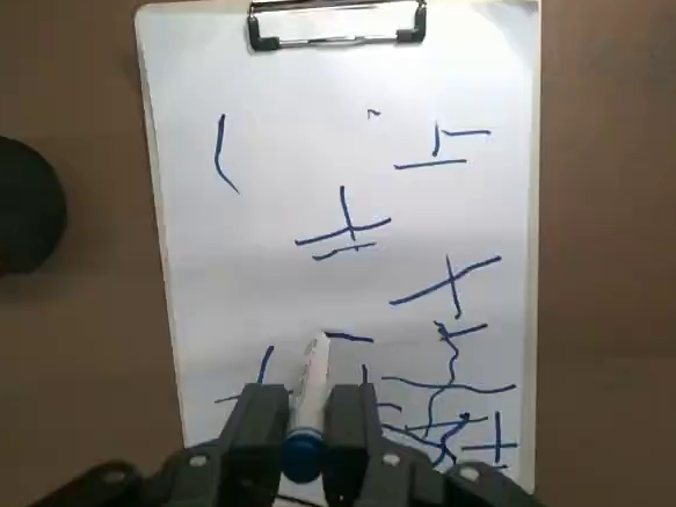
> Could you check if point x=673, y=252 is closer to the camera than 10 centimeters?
No
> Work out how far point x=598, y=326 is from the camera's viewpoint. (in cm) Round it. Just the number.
27
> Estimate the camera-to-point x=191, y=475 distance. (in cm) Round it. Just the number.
9
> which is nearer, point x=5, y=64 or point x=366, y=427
point x=366, y=427
